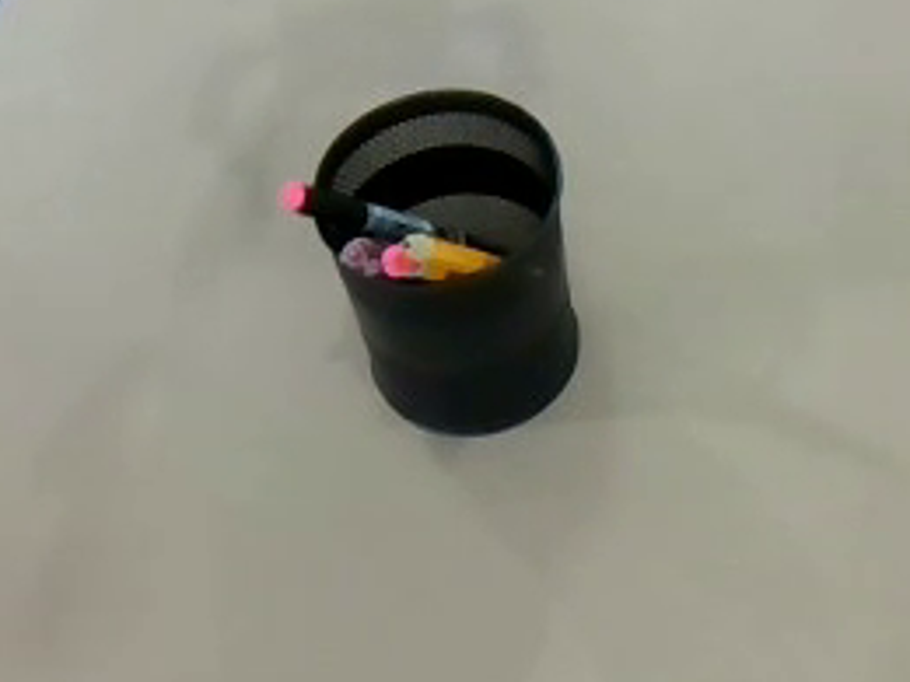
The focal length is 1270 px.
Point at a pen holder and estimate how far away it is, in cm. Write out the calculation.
Pixel: (470, 354)
Edges: (418, 94), (501, 426)
Size in the image = sqrt((501 - 418)**2 + (426 - 94)**2) = 342 px
Actual size ~ 12.5 cm
Depth = focal length * actual size / size in the image = 1270 * 12.5 / 342 = 46.4 cm
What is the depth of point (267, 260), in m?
0.525
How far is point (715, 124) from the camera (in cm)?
52.2
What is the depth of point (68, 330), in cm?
52.8
